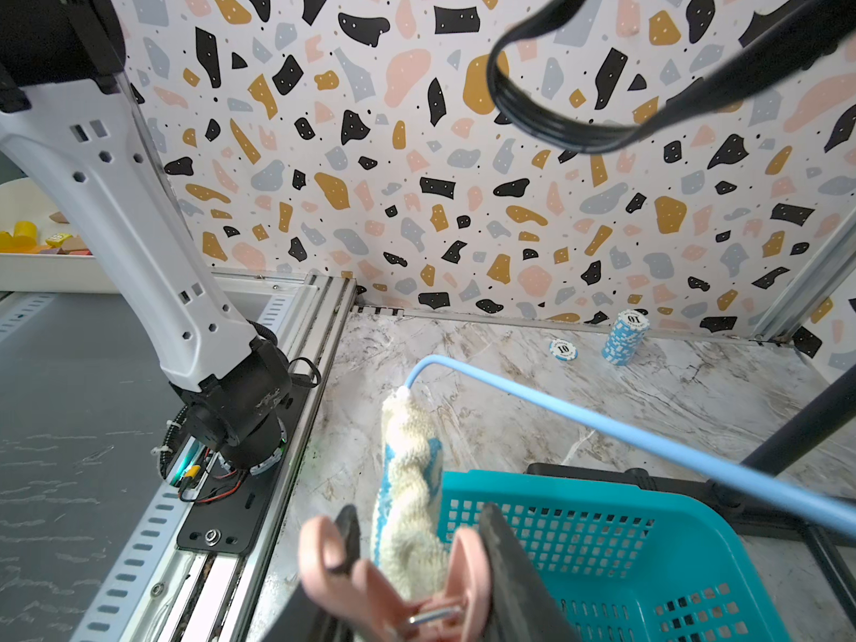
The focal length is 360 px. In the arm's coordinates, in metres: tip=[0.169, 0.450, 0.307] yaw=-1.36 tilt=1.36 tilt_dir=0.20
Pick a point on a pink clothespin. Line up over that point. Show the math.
Pink clothespin: at (359, 578)
Spot straight below the gripper: below the image
Error right in the image ≈ -0.014 m
Error up in the image ≈ -0.017 m, ignoring height (the point only appears above the landing spot because of the viewpoint)
Image right, in the arm's axes = (cos(yaw), sin(yaw)) = (cos(-1.36), sin(-1.36)) = (0.209, -0.978)
Image up, in the arm's axes = (-sin(yaw), cos(yaw)) = (0.978, 0.209)
Move = error right × image right + error up × image up = -0.014 × (0.209, -0.978) + (-0.017) × (0.978, 0.209) = (-0.020, 0.010) m
New position = tip + move = (0.169, 0.450) + (-0.020, 0.010) = (0.149, 0.460) m
Distance to move = √((-0.020)² + 0.010²) = 0.022 m
Lined up before the move (within 0.02 m)? 0.022 ≥ 0.02, so no
